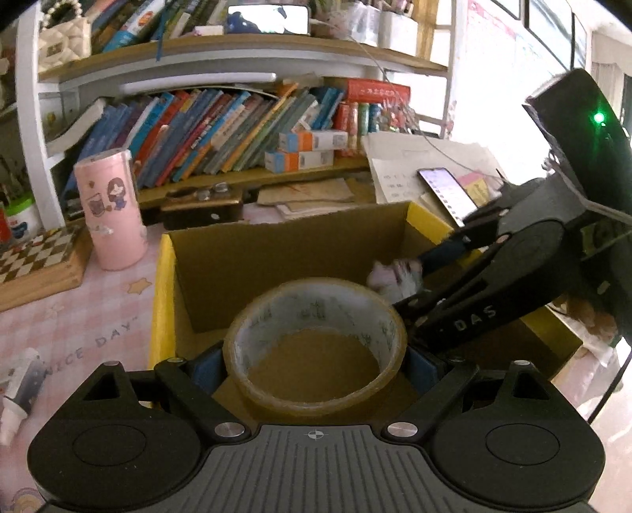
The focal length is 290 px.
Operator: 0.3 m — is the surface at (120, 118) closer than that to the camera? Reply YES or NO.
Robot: NO
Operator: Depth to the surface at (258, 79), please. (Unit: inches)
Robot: ~19.3 in
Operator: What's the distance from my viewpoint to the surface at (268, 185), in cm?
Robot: ~59.7 cm
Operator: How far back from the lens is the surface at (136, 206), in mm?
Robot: ~355 mm
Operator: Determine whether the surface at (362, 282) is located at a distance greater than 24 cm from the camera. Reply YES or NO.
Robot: YES
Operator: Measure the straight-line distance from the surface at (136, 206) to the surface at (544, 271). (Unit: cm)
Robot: ~44.6 cm
